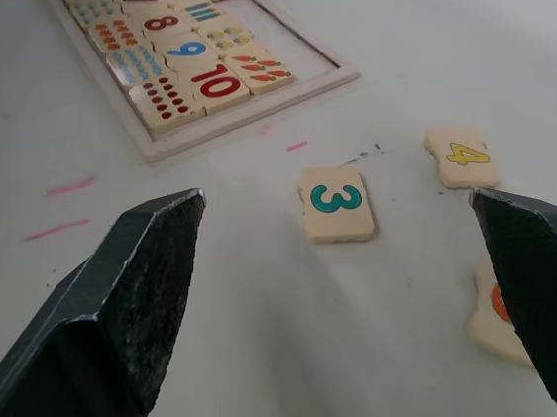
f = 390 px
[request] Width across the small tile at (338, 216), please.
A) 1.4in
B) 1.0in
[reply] B
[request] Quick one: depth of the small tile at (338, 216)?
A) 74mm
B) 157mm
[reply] B
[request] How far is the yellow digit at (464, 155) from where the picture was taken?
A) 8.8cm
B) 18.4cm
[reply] B
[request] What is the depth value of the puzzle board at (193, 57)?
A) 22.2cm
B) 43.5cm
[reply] A
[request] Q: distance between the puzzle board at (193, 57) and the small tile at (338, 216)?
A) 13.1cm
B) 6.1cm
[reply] A
